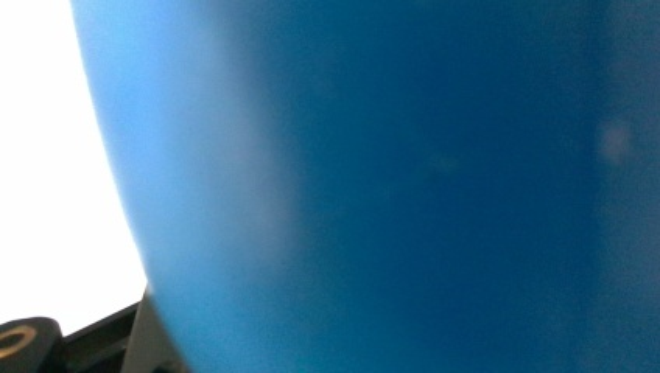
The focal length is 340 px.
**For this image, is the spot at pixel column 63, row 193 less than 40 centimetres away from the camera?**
yes

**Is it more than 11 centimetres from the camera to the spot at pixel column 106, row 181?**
yes

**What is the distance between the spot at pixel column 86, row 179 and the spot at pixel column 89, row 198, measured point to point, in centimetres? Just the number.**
1.4

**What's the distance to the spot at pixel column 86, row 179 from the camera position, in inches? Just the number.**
8.0

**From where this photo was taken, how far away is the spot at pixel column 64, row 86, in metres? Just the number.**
0.238

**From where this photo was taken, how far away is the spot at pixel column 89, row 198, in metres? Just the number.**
0.196

